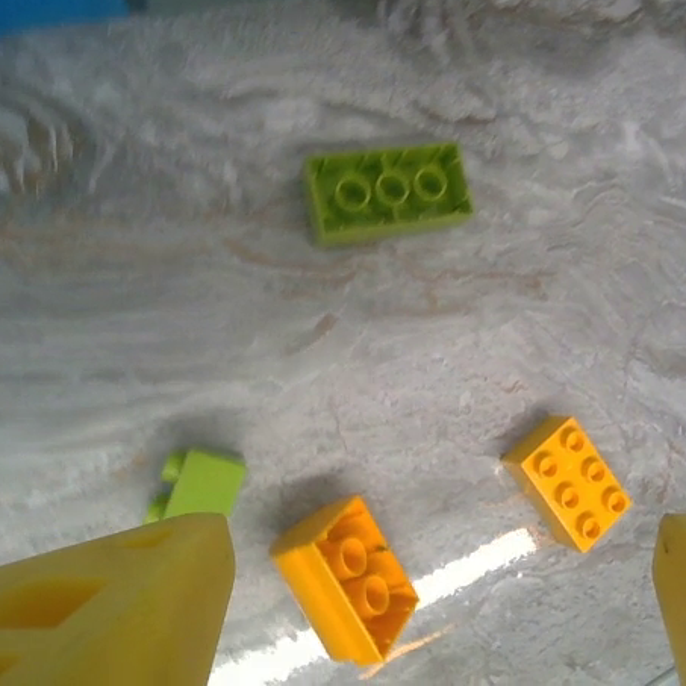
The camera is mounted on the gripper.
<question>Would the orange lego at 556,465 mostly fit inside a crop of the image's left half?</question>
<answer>No</answer>
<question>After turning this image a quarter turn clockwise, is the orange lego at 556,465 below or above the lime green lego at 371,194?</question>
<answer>Below</answer>
